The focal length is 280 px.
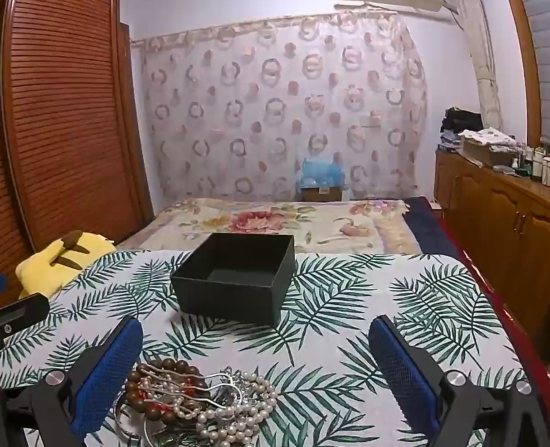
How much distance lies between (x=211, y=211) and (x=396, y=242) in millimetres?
947

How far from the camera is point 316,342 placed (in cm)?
27.6

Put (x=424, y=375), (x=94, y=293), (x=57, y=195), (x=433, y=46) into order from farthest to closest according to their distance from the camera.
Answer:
(x=433, y=46), (x=57, y=195), (x=94, y=293), (x=424, y=375)

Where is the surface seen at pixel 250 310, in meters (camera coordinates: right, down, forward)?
(-0.026, 0.098, 0.302)

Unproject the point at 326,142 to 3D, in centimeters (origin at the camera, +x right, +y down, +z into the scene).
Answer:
(40.8, -64.3, 212.0)

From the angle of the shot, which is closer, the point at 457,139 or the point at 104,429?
the point at 104,429

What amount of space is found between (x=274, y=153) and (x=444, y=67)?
1635mm

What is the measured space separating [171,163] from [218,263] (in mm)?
2118

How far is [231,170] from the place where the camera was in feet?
7.42

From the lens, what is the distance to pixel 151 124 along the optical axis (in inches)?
85.37

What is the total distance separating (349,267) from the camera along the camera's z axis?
15.87 inches

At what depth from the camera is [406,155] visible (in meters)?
2.00

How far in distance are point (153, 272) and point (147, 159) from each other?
2143 millimetres

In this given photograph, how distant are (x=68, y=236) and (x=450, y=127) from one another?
238.9 centimetres

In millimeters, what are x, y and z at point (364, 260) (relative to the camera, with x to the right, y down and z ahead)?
(140, 56, 415)

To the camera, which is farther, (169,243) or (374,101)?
(374,101)

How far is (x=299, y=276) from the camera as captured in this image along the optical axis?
39.7cm

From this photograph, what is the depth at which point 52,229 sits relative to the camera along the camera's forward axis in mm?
804

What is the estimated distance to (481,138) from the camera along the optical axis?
1.30 m

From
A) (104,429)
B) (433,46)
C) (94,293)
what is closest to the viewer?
(104,429)

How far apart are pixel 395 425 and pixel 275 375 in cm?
12.5

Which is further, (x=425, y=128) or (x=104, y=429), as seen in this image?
(x=425, y=128)

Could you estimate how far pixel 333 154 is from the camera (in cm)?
214.1
